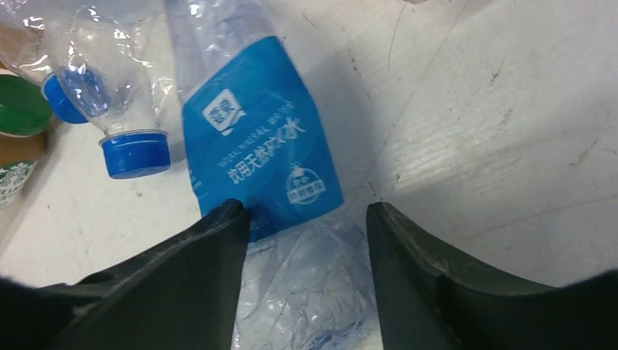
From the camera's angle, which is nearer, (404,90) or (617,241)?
(617,241)

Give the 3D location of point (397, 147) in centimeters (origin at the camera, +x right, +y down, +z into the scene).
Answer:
(3.6, -1.1, 15.0)

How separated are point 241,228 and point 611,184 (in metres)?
0.12

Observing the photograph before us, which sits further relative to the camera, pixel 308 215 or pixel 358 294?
pixel 358 294

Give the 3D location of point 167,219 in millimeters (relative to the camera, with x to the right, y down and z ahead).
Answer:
(-80, 25, 217)

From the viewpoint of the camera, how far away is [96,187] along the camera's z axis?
0.824ft

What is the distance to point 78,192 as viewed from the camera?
0.856 feet

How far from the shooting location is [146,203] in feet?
0.74

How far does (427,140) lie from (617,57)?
64 mm

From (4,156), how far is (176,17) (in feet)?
0.54

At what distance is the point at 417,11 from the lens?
14.5 cm

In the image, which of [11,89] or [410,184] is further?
[11,89]

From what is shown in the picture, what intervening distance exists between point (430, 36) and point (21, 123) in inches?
9.92

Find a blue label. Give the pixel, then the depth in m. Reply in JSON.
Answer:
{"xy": [258, 140], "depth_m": 0.129}

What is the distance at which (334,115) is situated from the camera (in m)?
0.16

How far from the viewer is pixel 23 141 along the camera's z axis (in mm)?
252

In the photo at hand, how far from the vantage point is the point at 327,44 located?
0.17 m

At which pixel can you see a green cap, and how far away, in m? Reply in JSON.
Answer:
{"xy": [13, 104], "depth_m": 0.238}

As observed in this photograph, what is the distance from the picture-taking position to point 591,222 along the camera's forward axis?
0.392 feet
